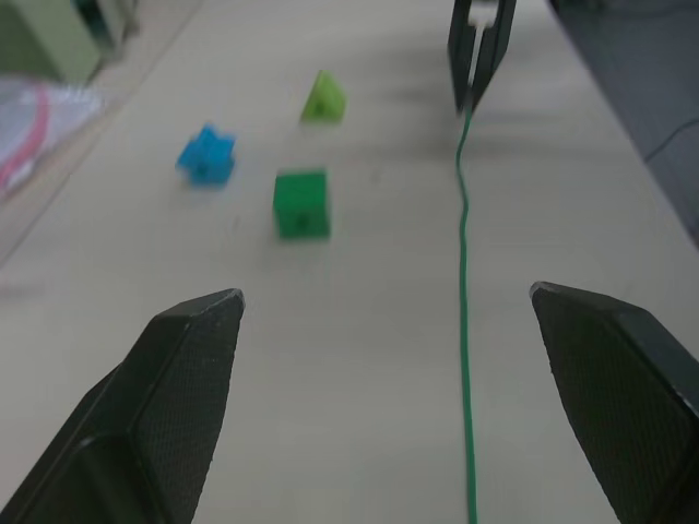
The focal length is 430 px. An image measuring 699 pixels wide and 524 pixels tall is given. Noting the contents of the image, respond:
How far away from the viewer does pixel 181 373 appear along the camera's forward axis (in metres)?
0.067

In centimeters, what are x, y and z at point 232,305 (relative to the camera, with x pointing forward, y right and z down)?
(9.4, -2.6, 1.0)

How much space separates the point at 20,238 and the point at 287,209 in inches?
7.63

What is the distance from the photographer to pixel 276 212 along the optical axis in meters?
0.239

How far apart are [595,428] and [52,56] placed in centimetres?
47.0

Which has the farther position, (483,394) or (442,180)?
(442,180)

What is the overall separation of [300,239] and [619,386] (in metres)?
0.195

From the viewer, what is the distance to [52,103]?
0.355m

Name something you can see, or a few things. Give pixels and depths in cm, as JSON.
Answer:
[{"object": "lime block", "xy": [324, 98], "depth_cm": 31.7}]

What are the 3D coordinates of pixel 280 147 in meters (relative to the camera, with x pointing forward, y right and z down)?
(0.303, -0.049, -0.080)

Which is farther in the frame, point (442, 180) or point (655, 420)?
point (442, 180)

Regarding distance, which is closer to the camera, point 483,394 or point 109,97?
point 483,394

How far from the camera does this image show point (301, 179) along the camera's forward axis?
9.65 inches

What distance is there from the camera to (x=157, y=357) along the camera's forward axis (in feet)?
0.212

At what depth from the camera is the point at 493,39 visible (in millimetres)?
255

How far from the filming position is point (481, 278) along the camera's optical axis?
8.46 inches

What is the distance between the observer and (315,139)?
0.305 metres

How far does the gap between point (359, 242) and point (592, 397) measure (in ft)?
0.564
